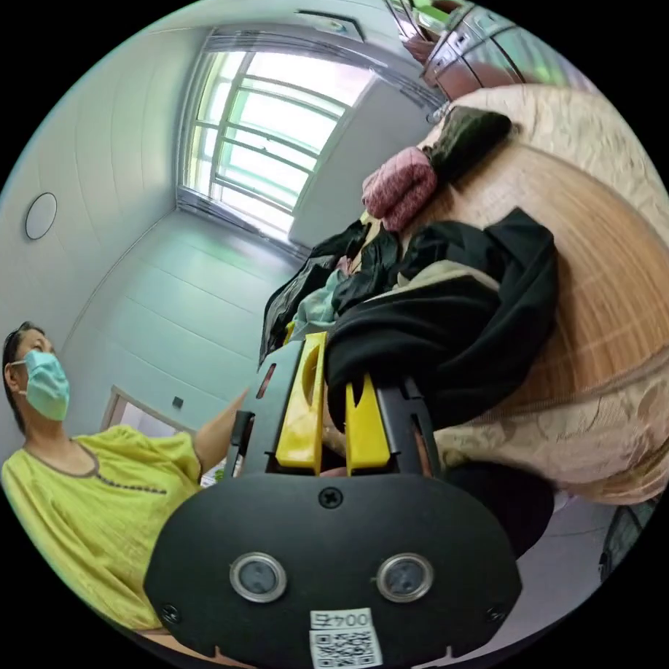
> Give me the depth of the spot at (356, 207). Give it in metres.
2.39 m.
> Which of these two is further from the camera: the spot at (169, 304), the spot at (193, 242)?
The spot at (193, 242).
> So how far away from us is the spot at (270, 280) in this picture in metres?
3.07 m.
